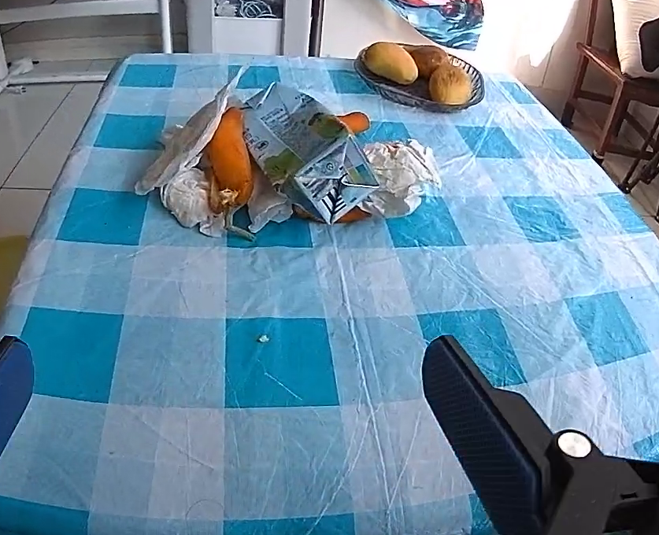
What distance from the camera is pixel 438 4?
1.21m

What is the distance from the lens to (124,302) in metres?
0.25

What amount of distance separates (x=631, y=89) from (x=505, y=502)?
4.900ft

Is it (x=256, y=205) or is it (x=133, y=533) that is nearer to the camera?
(x=133, y=533)

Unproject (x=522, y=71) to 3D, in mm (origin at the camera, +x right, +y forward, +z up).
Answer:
(681, 1459, 624)

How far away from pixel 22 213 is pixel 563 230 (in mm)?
986

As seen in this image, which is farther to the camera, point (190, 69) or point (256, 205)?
point (190, 69)

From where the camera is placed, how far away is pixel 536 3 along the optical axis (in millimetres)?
1284

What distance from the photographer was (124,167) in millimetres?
341

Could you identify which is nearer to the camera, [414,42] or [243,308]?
[243,308]

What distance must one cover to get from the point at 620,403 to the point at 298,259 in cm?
22.6

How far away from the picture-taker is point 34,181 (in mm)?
958

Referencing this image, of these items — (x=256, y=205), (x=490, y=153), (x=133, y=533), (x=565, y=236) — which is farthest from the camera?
(x=490, y=153)

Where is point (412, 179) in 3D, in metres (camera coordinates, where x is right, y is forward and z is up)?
(0.056, 0.319, 0.057)

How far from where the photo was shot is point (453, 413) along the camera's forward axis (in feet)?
0.34

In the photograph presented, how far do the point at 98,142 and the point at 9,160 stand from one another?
892 millimetres

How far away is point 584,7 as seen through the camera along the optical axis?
1.29 meters

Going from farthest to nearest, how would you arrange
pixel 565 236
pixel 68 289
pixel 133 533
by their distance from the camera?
pixel 565 236
pixel 68 289
pixel 133 533

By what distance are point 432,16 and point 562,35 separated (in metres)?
0.52

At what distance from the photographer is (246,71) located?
1.585 feet

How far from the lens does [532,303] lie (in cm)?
30.2

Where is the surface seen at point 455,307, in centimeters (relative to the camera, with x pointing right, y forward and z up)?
(7.8, 29.3, -2.5)

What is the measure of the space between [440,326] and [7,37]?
1.80m
